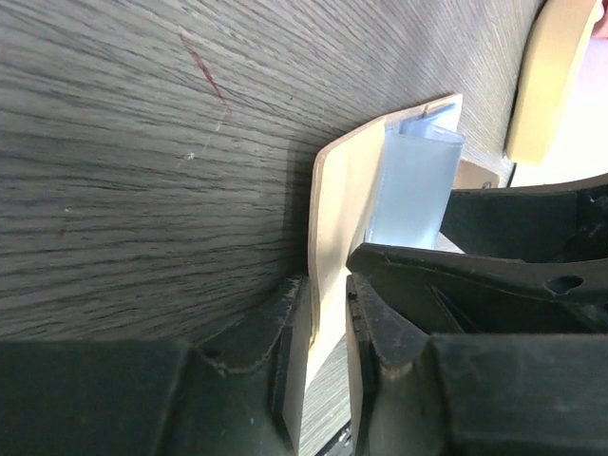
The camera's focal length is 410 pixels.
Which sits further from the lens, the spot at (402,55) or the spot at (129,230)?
the spot at (402,55)
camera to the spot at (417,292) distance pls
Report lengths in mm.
144 mm
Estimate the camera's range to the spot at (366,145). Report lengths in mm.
150 mm
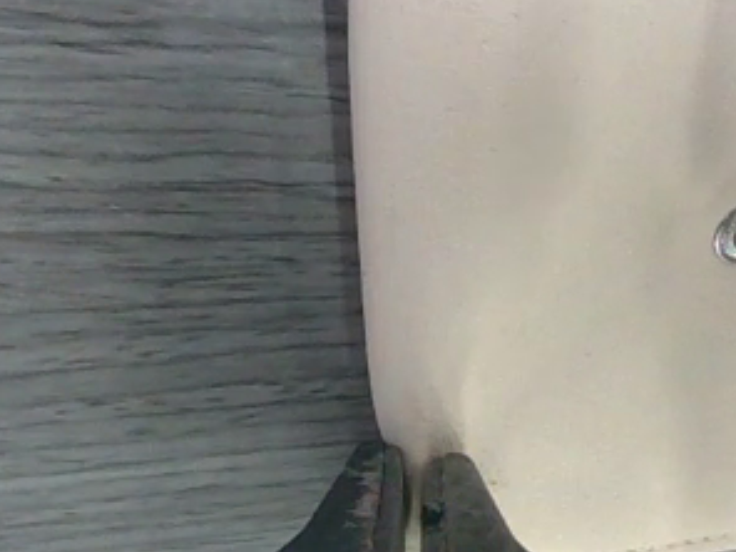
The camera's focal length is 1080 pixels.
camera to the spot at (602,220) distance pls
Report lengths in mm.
137 mm
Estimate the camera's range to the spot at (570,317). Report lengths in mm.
143 mm
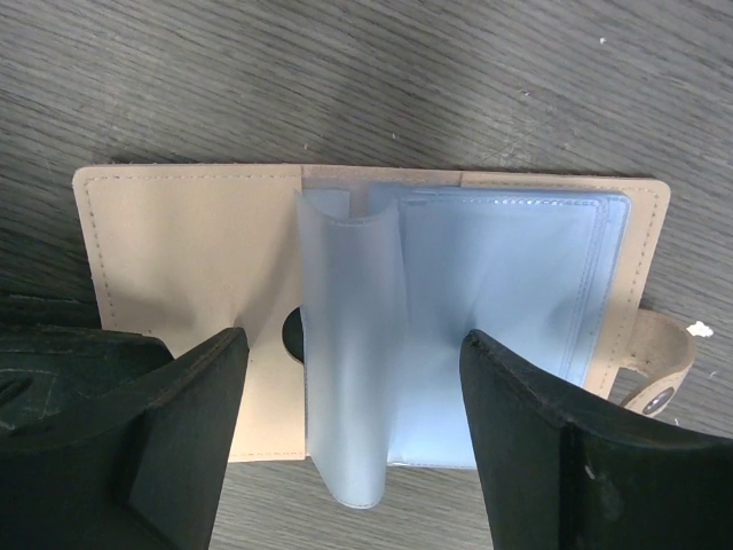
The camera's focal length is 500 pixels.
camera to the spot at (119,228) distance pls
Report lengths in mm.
137 mm
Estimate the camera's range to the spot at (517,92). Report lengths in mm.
128 mm
